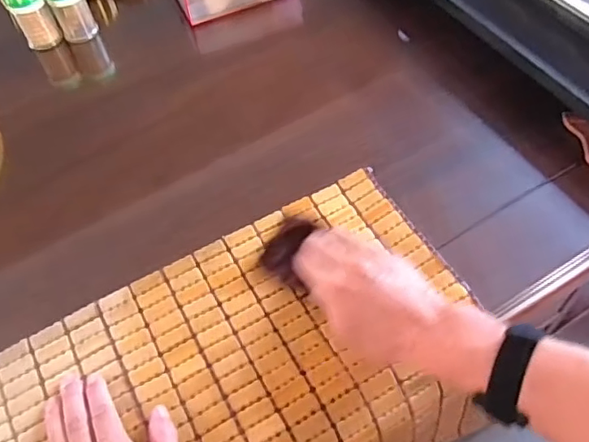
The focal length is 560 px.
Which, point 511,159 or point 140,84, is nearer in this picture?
point 511,159

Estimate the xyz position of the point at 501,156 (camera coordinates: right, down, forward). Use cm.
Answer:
(23.2, -7.2, 62.2)

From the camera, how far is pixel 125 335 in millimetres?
527

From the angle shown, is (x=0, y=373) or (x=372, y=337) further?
(x=0, y=373)

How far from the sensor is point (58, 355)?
20.53 inches

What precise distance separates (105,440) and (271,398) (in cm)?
13.6

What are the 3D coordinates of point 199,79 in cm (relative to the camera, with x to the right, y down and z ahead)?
(-14.7, -22.0, 86.5)

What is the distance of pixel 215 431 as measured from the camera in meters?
0.472

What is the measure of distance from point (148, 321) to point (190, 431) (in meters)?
0.111

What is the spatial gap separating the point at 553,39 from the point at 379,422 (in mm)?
467

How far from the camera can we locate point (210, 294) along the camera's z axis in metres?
0.544

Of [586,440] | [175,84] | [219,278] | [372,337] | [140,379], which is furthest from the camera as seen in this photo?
[175,84]

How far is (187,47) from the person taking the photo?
0.867 m

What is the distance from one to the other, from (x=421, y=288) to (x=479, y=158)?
24.2 centimetres

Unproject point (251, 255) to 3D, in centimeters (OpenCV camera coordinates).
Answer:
(-4.3, 3.4, 56.2)

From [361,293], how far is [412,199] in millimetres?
185

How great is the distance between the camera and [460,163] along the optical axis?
0.622 m

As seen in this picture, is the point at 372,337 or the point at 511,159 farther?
the point at 511,159

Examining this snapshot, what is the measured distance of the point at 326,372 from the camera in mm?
488

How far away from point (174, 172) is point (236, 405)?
307mm

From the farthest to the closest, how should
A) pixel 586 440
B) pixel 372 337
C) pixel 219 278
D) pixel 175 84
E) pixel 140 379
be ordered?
pixel 175 84 → pixel 219 278 → pixel 140 379 → pixel 372 337 → pixel 586 440

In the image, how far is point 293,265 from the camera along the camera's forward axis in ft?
1.741

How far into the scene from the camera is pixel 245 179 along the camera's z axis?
61.6cm
